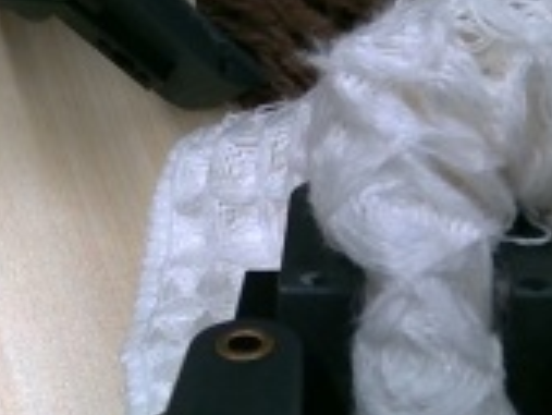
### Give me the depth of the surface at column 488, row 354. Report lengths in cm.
7.7 centimeters

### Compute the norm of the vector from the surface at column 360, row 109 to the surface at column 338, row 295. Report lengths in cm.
2.4 centimeters

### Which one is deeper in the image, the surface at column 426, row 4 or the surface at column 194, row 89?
the surface at column 194, row 89

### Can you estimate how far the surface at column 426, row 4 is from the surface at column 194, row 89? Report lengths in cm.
8.0 centimeters

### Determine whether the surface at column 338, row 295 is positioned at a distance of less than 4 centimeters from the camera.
no

